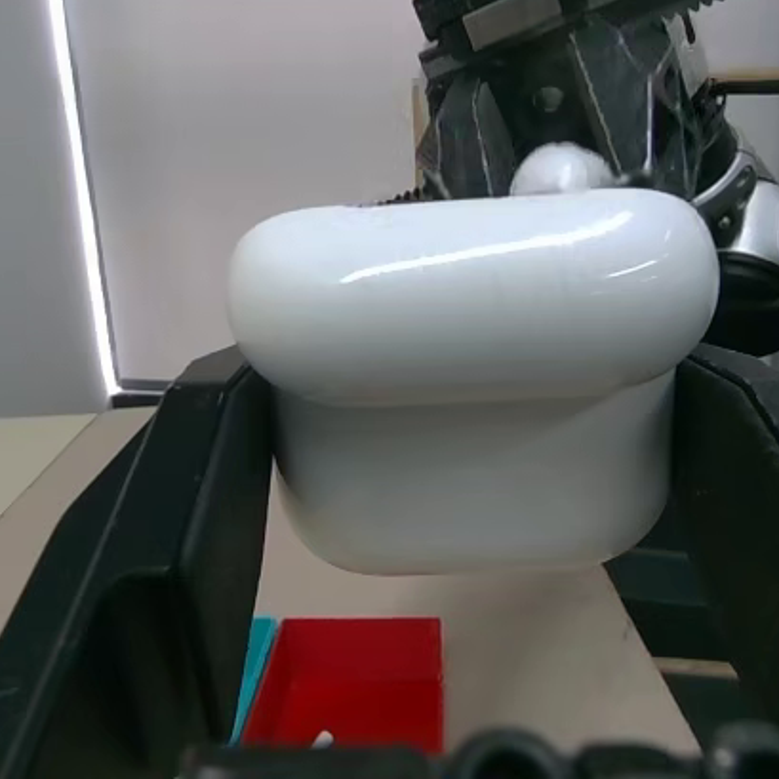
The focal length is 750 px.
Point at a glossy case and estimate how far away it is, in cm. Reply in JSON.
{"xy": [473, 368], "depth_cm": 7.8}
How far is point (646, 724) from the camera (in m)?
0.300
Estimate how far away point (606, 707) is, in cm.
31.0
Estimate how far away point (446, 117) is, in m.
0.157
